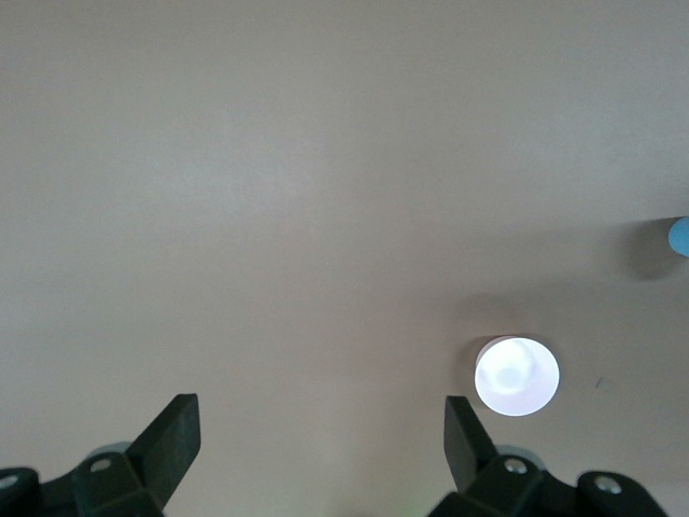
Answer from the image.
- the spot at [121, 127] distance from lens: 0.613 metres
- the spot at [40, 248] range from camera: 0.650 metres
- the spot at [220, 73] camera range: 0.592 metres
